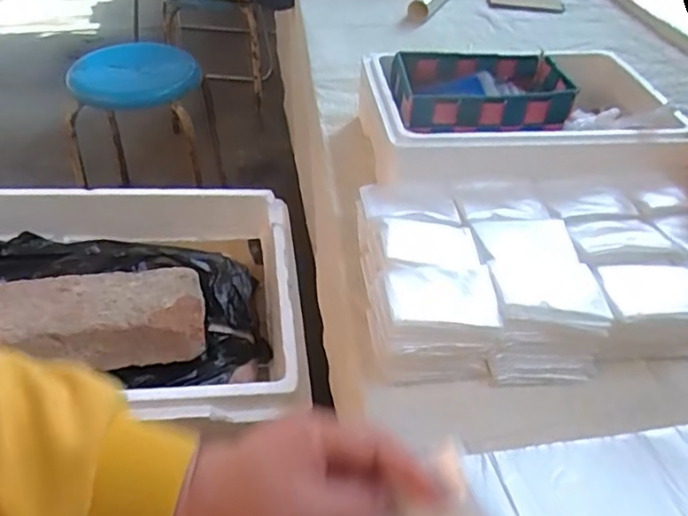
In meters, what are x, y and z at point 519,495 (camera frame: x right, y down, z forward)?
(0.119, 0.161, 0.407)

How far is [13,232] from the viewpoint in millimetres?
705

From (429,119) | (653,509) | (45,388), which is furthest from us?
(429,119)

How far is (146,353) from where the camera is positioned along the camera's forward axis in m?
0.571

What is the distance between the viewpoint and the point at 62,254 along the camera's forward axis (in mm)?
682

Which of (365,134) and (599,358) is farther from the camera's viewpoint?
(365,134)

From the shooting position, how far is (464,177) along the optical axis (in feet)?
1.927

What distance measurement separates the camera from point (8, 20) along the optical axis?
2286mm

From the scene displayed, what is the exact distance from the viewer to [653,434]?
0.440 m

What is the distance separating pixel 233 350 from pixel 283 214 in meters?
0.208

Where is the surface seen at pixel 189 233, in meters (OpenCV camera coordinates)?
(-0.199, -0.032, 0.754)

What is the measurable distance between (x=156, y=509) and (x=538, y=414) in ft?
0.946

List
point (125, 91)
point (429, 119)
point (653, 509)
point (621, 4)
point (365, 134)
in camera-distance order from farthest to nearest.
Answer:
1. point (125, 91)
2. point (621, 4)
3. point (365, 134)
4. point (429, 119)
5. point (653, 509)

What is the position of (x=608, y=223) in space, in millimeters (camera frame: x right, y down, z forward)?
(242, -32, 547)

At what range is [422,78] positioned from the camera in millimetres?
690

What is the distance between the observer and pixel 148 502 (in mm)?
294

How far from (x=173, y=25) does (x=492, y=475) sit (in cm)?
190.2

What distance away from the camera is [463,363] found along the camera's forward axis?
46.2cm

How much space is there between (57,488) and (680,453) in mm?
406

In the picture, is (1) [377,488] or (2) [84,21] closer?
(1) [377,488]

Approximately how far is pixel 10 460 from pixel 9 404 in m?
0.029

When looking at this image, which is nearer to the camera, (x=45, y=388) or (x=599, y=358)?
(x=45, y=388)
